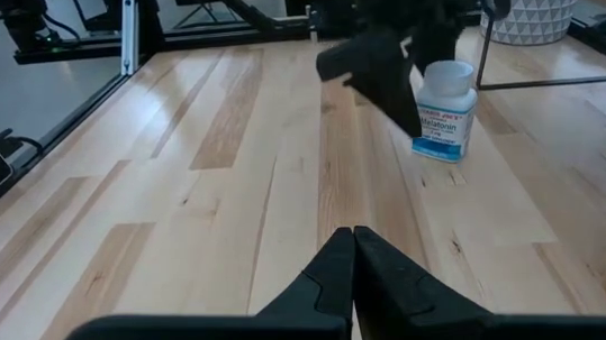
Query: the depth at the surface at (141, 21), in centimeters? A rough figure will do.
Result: It's 70cm away.
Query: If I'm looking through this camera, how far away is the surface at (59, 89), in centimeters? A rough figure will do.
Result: It's 61cm away.
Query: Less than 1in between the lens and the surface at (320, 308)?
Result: No.
